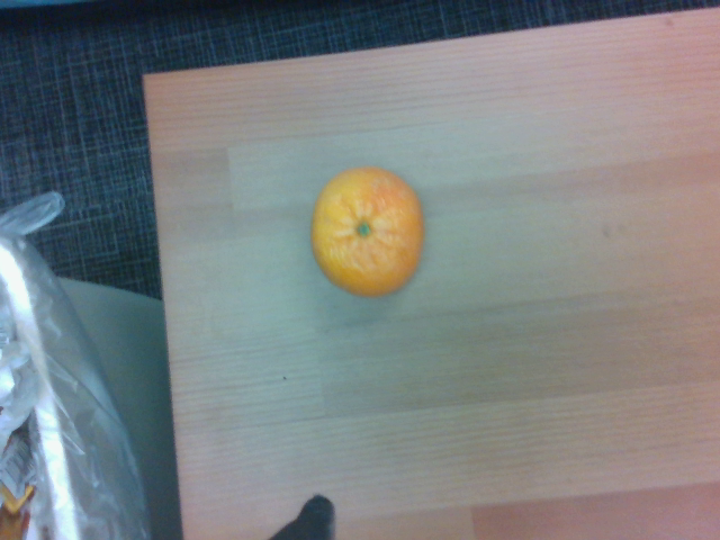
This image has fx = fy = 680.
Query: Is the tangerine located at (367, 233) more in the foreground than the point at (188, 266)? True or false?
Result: True
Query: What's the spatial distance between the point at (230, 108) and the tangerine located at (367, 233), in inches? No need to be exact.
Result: I'd say 4 inches.
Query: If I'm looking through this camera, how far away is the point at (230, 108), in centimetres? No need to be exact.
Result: It's 32 centimetres away.
